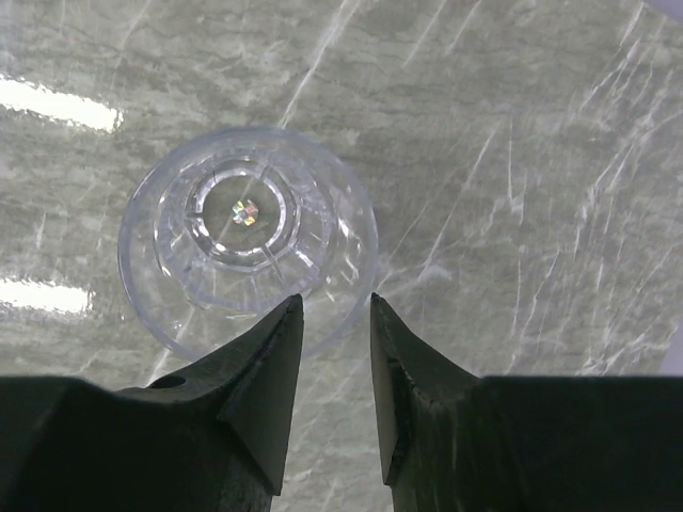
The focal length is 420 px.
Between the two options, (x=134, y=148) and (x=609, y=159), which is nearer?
(x=134, y=148)

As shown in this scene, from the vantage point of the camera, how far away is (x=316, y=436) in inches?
10.65

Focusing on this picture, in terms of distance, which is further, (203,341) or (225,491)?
(203,341)

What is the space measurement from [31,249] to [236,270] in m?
0.094

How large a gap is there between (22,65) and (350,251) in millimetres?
173

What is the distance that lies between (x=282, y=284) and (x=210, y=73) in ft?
0.371

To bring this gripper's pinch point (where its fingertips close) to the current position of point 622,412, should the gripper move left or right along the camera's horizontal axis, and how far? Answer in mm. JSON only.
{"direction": "right", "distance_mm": 26}

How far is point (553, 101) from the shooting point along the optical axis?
0.848 ft

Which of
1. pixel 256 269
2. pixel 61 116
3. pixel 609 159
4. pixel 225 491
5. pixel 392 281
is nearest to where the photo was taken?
pixel 225 491

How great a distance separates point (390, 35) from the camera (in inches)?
8.59

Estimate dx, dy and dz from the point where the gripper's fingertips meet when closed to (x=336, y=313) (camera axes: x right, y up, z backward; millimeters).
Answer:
(-2, -17, -102)

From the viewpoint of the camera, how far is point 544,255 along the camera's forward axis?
28.9 centimetres

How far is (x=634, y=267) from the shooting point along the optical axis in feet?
1.045

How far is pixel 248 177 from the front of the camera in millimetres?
214

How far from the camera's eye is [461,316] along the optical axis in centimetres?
28.0

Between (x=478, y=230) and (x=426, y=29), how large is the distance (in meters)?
0.121

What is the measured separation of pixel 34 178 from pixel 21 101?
0.107ft

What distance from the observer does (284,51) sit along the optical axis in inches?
8.07

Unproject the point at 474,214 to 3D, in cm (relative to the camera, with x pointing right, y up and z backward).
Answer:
(7.8, 2.4, -26.3)

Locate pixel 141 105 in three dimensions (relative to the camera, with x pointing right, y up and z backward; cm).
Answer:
(-9.6, 6.9, -19.3)

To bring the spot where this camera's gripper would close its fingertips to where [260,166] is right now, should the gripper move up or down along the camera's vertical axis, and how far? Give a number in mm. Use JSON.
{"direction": "up", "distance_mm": 63}

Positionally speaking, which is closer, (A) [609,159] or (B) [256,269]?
(B) [256,269]

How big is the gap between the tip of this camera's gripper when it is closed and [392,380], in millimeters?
69

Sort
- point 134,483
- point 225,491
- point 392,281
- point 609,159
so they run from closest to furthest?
1. point 134,483
2. point 225,491
3. point 392,281
4. point 609,159

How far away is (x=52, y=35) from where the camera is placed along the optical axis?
0.176m

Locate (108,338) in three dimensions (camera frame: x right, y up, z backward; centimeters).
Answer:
(-12.5, -4.4, -21.5)

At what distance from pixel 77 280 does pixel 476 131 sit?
9.04 inches
